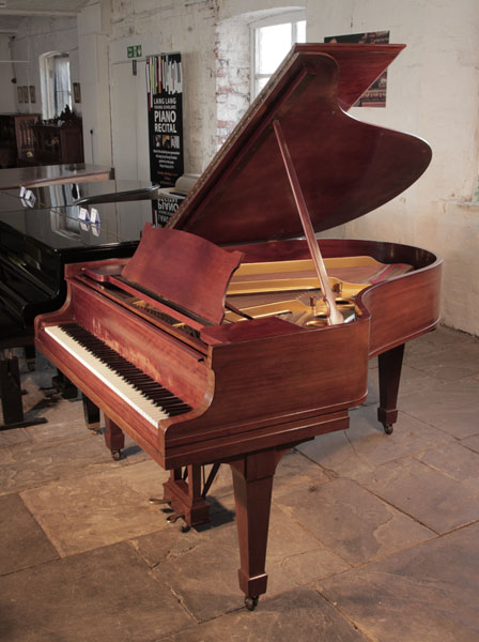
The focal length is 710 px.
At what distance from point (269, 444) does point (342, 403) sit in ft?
0.93

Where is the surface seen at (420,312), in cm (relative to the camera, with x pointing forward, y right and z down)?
(306, 79, -3)

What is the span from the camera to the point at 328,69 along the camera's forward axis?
7.25 feet

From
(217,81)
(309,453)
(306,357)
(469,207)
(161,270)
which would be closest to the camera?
(306,357)

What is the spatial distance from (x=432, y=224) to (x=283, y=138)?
2935 millimetres

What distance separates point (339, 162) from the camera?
10.1 feet

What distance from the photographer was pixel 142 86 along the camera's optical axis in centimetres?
874

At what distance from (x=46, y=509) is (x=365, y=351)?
1.51 meters

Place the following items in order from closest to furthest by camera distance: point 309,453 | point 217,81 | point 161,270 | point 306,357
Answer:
point 306,357, point 161,270, point 309,453, point 217,81

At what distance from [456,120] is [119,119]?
18.2ft

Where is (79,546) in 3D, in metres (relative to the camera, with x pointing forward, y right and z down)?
(2.65, -0.60, 0.85)

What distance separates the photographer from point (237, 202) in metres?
3.08

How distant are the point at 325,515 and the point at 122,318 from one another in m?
1.16

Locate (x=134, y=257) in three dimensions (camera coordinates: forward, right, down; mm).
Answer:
(2785, -416, -251)

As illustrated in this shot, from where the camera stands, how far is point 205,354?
2.08 metres

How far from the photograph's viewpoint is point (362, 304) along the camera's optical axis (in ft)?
8.31

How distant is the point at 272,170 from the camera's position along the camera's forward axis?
2.91m

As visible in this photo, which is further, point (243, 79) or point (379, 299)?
point (243, 79)

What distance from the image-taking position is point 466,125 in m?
5.03

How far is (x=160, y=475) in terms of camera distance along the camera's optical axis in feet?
10.4

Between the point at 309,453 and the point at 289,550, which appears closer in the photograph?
the point at 289,550

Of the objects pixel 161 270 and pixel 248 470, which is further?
pixel 161 270

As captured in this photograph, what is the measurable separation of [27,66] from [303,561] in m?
12.9
